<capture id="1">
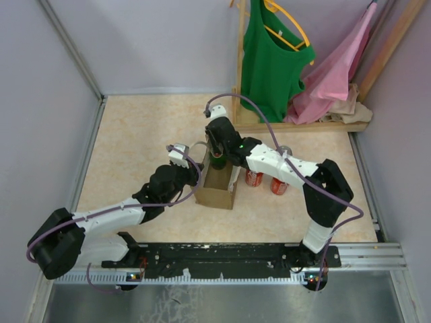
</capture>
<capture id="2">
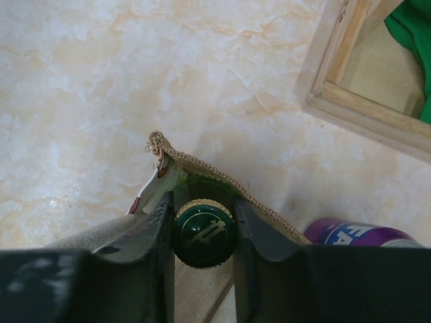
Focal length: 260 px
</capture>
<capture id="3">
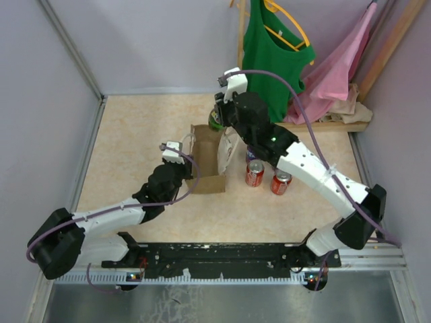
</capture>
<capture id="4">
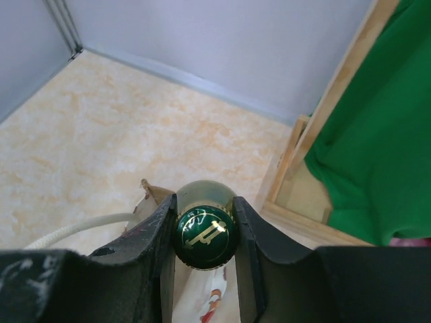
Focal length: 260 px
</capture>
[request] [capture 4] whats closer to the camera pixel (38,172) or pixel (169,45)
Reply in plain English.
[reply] Pixel (38,172) is nearer the lens.
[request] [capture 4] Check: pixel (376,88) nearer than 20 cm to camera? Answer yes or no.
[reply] no
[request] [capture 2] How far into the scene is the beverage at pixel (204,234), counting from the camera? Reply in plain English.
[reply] That's 11.3 cm.
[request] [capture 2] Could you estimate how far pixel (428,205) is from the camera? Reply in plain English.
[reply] Approximately 30.1 cm.
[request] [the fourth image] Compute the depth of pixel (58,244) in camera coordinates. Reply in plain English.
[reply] About 46.8 cm.
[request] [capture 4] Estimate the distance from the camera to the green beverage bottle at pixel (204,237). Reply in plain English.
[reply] It's about 8.7 cm away.
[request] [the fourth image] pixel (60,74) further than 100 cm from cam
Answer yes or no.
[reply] no
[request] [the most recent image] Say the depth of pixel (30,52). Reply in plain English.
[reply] 66.2 cm from the camera.
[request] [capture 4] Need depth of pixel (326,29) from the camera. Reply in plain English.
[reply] Looks like 45.4 cm.
